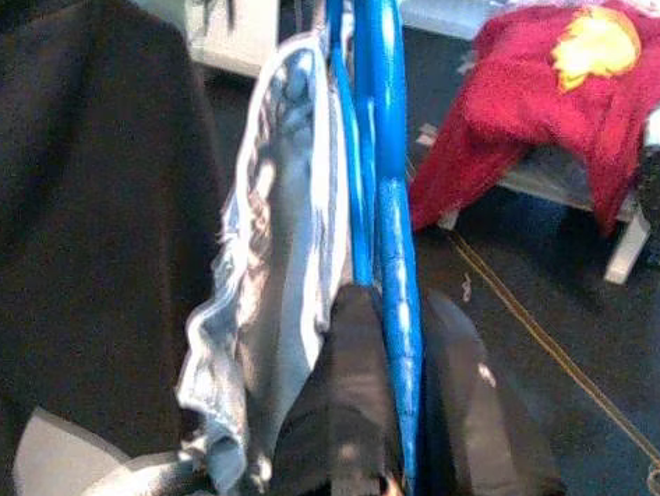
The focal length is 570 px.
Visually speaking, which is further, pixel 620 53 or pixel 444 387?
pixel 620 53

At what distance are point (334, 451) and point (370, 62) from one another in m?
0.076

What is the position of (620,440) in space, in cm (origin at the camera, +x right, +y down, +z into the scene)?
(54.4, 36.1, 104.0)

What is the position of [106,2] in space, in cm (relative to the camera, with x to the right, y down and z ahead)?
(-11.5, -12.7, 29.1)

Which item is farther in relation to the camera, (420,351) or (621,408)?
(621,408)

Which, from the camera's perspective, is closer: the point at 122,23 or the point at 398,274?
the point at 398,274

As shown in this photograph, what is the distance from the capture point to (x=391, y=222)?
92mm

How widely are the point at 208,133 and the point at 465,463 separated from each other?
0.310m

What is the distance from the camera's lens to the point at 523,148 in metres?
1.156

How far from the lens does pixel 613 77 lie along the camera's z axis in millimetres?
1184

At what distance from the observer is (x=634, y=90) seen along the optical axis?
111.7 cm

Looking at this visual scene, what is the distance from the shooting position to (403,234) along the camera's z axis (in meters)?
0.091

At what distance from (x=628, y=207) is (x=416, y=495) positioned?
1292 mm

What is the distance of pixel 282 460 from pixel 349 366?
14mm

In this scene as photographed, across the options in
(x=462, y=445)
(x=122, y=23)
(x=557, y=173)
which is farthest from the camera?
(x=557, y=173)

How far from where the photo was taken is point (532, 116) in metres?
1.131

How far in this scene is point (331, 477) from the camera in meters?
0.060

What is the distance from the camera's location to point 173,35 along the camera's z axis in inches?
12.39

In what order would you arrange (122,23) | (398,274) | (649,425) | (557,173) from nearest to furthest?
(398,274) → (122,23) → (649,425) → (557,173)

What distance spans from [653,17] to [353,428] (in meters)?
1.602

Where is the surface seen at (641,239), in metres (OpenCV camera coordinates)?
(0.735, -0.020, 1.311)

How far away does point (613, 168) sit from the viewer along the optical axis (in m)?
1.071
